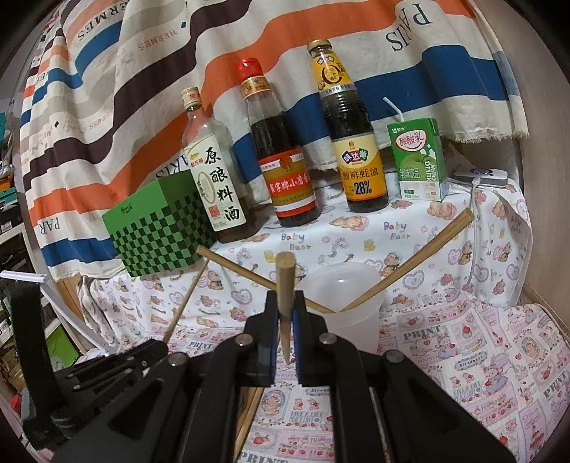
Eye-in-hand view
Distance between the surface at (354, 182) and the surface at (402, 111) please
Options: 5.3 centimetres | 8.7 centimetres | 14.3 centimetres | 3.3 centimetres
14.3 centimetres

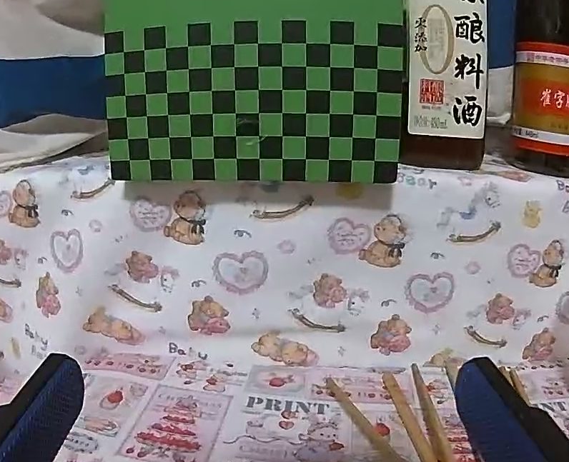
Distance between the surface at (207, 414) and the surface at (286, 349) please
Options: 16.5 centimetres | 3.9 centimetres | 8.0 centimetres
8.0 centimetres

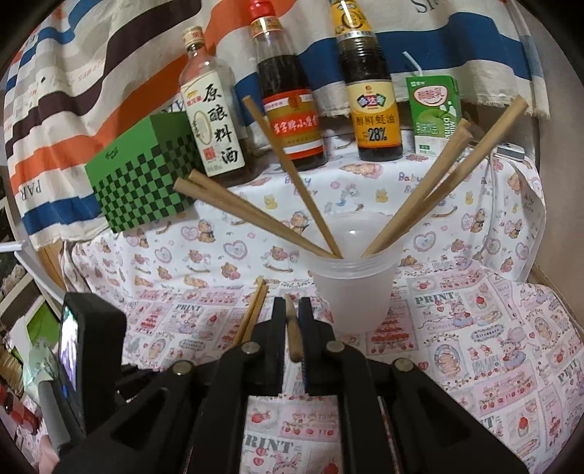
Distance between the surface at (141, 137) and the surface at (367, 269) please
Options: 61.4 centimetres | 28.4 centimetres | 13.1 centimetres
28.4 centimetres

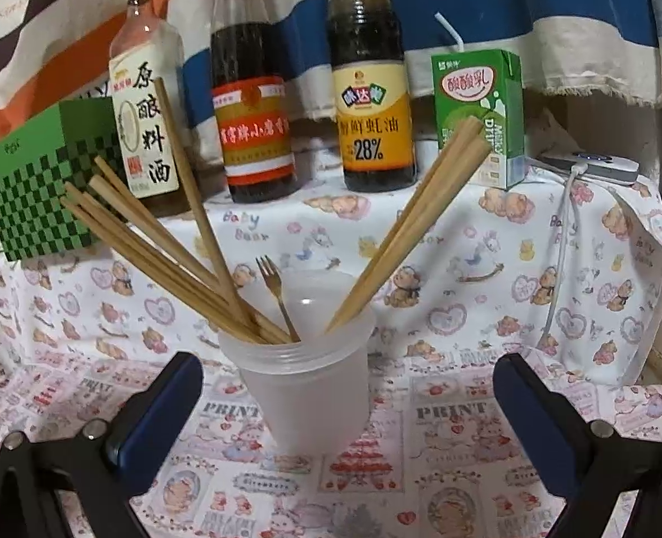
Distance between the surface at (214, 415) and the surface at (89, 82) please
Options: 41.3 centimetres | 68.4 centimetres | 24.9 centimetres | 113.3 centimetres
41.3 centimetres

